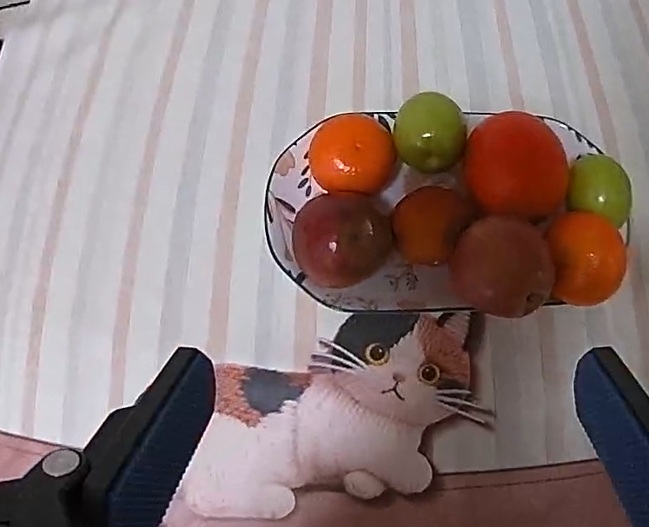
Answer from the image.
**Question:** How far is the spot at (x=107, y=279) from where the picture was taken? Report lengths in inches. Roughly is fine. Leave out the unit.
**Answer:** 16

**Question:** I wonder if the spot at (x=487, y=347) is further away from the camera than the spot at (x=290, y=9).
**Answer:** No

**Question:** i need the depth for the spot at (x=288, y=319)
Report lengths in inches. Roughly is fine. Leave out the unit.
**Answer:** 15

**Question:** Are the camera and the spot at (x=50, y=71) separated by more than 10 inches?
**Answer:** Yes

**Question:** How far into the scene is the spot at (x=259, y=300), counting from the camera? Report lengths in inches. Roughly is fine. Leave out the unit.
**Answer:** 15

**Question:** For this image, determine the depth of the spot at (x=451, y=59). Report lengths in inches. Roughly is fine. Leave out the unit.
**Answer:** 18

